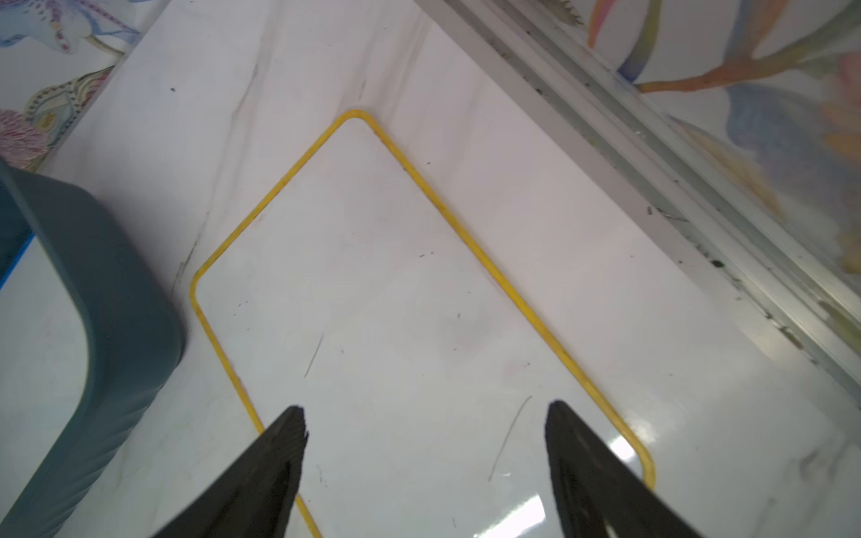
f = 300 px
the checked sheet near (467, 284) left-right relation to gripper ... not found
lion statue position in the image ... not in view
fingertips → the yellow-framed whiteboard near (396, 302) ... 13 cm
